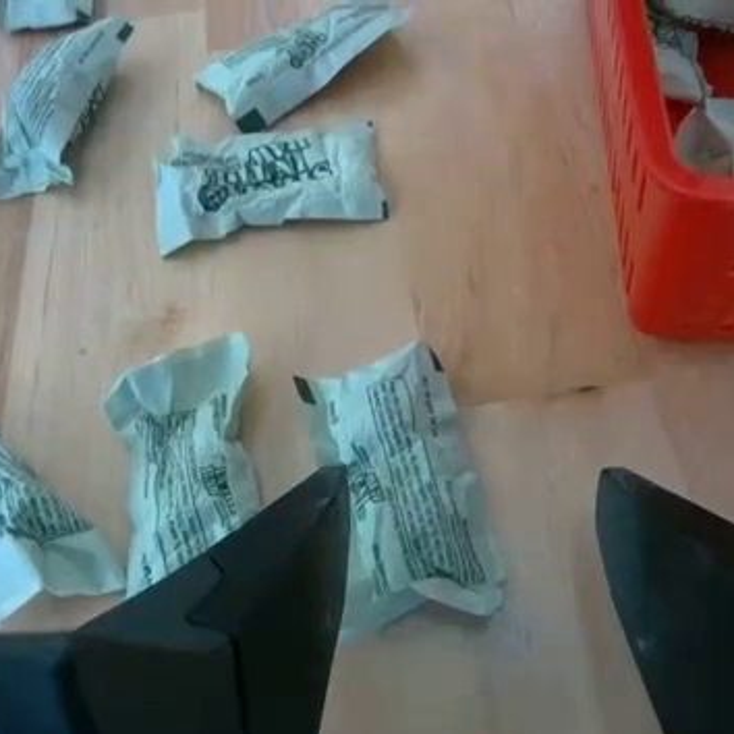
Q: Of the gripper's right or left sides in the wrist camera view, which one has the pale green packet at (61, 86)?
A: Left.
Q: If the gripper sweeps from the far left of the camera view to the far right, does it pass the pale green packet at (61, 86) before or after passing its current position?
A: Before.
